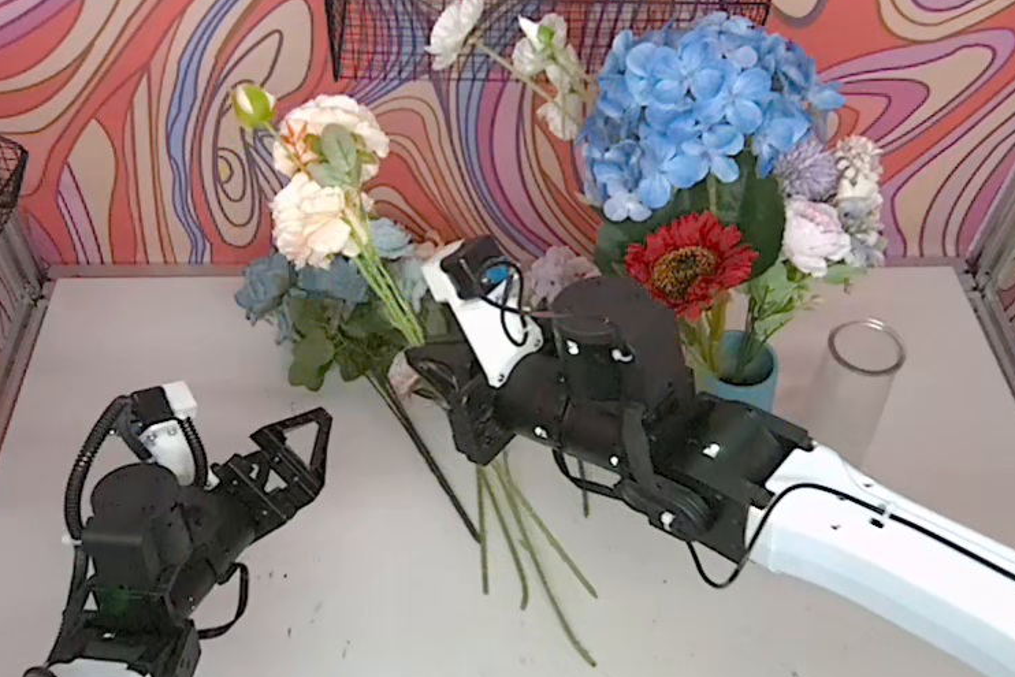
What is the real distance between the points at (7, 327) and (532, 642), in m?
0.76
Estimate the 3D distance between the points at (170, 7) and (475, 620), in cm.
68.4
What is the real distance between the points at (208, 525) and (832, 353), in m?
0.56
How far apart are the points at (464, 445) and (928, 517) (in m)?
0.29
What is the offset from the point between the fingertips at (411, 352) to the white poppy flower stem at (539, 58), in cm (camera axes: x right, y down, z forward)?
10.0, -23.8, 6.4
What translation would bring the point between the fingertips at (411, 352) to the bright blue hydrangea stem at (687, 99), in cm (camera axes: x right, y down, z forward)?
18.9, -16.9, -7.0
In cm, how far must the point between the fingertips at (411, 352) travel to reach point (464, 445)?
10.1
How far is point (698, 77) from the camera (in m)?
0.67
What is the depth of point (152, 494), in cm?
65.9
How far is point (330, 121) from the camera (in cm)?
67.1
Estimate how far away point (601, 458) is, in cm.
61.8
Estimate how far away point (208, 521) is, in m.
0.74
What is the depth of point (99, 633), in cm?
65.8
